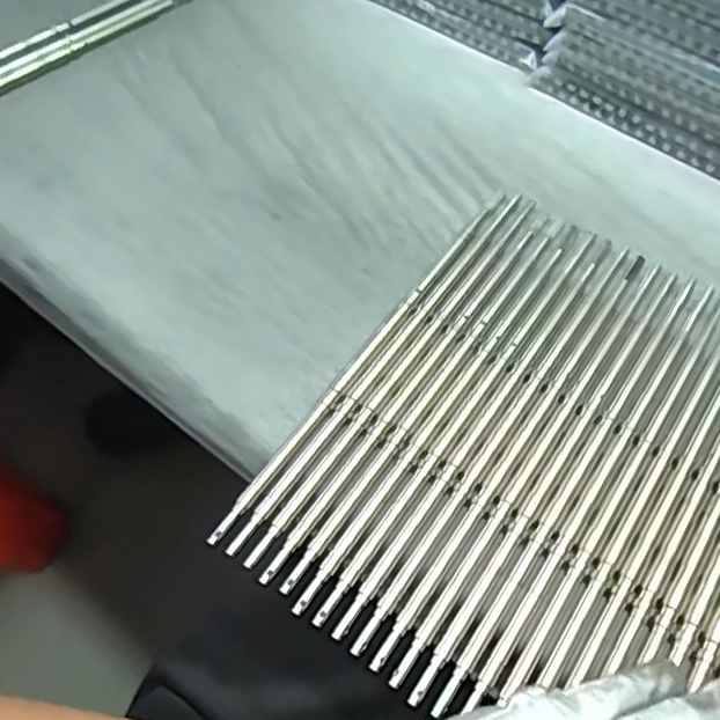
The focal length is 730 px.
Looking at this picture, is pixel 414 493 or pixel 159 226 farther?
pixel 159 226

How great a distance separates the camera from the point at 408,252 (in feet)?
1.37

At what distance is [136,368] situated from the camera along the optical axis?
38.7 centimetres

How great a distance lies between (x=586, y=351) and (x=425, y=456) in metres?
0.10

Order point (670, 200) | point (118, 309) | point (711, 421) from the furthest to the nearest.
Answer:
point (670, 200) > point (118, 309) > point (711, 421)

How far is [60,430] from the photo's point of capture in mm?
1085

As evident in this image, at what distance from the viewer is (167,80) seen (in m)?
0.49

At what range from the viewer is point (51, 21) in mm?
518

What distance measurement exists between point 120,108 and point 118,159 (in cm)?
5.2

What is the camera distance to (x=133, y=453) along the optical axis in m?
1.17

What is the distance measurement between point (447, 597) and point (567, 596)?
52 millimetres

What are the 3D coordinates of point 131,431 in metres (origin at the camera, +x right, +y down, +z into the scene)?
(-0.362, 0.113, 1.157)

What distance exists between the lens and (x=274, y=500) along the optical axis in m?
0.34

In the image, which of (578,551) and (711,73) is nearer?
(578,551)

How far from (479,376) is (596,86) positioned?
0.23m

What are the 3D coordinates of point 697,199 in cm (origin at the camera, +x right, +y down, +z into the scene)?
(20.5, -9.7, 44.3)

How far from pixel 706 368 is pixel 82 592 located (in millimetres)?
1043

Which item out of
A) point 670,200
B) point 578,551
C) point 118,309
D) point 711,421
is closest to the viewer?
point 578,551

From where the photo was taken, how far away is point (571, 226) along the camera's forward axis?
427 millimetres

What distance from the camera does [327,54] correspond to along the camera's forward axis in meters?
0.50

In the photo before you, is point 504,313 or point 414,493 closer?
point 414,493

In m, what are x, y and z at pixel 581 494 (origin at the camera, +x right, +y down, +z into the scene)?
(0.103, 0.062, 0.338)

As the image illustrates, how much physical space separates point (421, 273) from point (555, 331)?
0.08 metres
